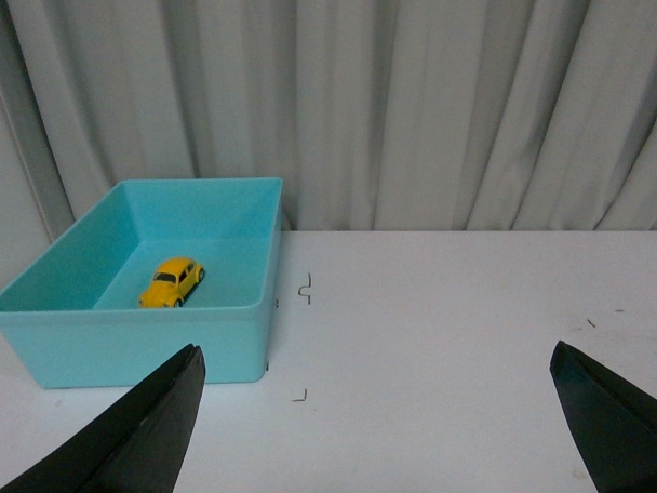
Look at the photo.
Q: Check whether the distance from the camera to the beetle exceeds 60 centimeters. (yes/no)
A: No
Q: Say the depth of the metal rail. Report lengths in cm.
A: Can't see any metal rail
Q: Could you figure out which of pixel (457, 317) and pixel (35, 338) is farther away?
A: pixel (457, 317)
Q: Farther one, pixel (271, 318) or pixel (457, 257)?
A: pixel (457, 257)
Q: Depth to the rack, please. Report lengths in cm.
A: Not in the image
